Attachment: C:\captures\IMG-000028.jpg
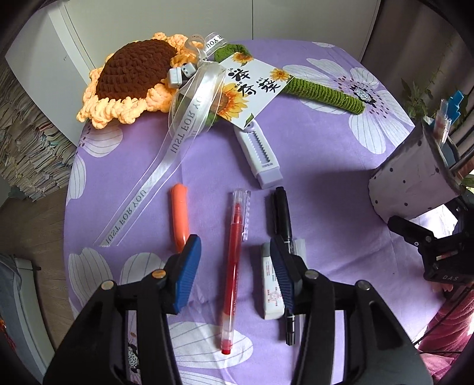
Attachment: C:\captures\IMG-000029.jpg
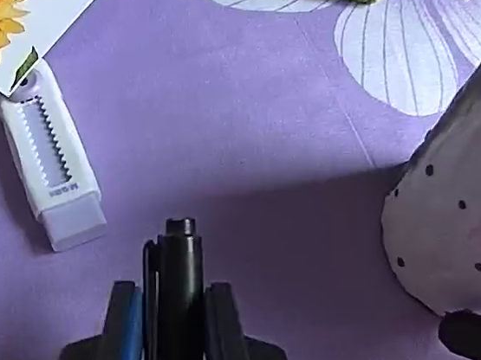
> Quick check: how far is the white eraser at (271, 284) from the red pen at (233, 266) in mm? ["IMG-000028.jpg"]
Looks like 33 mm.
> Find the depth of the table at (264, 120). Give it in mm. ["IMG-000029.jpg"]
Maybe 208 mm.
